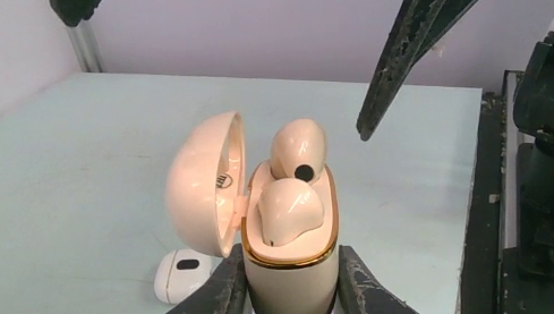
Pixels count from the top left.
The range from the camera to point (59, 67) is 893 mm.
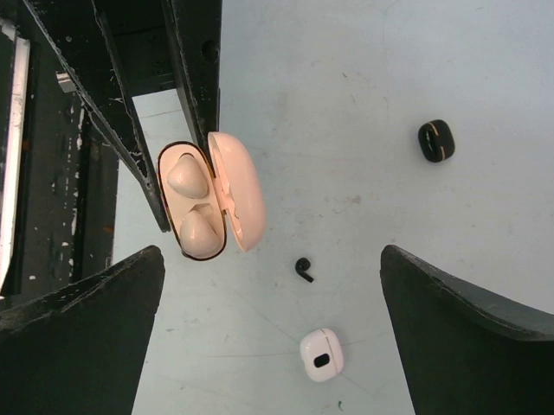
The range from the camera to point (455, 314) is 87 mm.
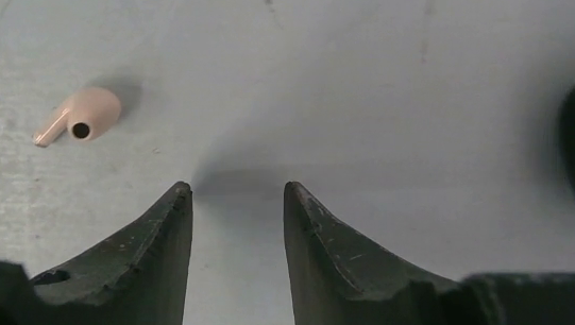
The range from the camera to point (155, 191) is 152 mm.
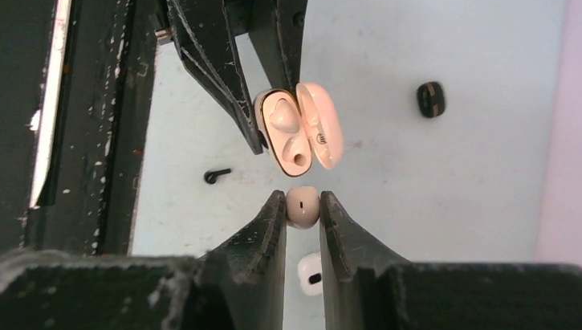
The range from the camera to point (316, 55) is 441 mm.
